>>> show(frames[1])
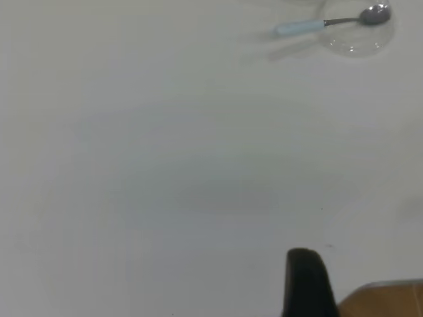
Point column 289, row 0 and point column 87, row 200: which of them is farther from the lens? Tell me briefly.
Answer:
The farther one is point column 289, row 0.
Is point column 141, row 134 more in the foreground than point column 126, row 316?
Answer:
No.
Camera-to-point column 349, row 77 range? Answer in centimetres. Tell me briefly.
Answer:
Looks like 55.0 cm.
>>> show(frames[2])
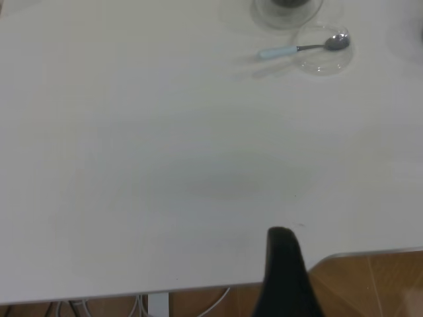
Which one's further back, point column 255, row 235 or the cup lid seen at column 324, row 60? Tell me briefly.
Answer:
The cup lid seen at column 324, row 60, I'd say.
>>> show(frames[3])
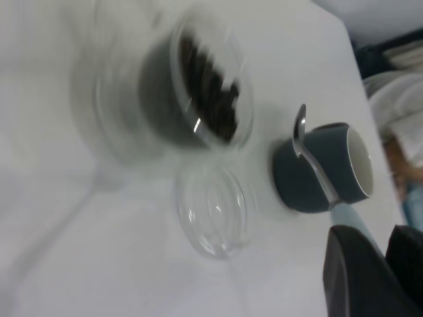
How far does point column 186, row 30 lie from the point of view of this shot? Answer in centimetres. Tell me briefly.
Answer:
Close to 24.7 cm.
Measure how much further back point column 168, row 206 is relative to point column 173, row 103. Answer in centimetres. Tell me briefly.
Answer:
7.7 cm.
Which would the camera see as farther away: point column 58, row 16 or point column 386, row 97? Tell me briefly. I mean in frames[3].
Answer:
The farther one is point column 386, row 97.
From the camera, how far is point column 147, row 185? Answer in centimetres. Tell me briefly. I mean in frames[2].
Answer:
It's about 50.7 cm away.
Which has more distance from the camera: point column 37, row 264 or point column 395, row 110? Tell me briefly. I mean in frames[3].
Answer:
Probably point column 395, row 110.
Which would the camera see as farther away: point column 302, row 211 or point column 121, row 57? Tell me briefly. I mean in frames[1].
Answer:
point column 121, row 57
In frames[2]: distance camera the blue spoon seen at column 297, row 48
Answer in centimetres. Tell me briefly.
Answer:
Estimated at 58.1 cm.
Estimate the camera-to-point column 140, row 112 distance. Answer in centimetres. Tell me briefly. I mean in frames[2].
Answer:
Its depth is about 55.2 cm.
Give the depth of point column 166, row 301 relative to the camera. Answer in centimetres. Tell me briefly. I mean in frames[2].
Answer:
Point column 166, row 301 sits about 116.2 cm away.
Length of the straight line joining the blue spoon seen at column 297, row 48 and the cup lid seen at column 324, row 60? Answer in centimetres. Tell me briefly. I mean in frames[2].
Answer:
It's about 4.1 cm.
